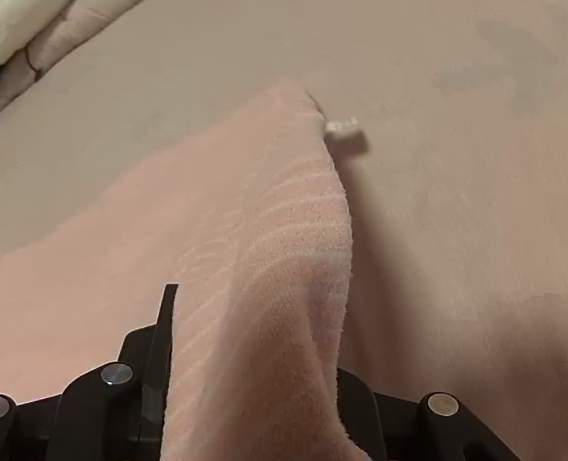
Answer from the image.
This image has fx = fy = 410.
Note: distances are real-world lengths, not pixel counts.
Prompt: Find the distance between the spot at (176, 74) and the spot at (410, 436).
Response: It comes to 32.6 centimeters.

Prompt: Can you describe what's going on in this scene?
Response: A black gripper is holding a piece of soft pink cloth with faint stripes, bunched up into a fold. The cloth lies over a pale, beige-looking surface with a small white tag sticking out at its edge. Part of something pale and padded-looking shows in the top left corner.

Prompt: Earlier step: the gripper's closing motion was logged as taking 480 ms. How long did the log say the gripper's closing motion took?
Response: The log said it took 480 ms.

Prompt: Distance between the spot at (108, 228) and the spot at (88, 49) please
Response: Roughly 43.8 centimeters.

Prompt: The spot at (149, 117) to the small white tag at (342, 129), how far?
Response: I get 17.4 centimeters.

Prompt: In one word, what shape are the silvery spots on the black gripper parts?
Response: Round

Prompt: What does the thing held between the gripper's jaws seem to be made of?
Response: Soft, fuzzy fabric

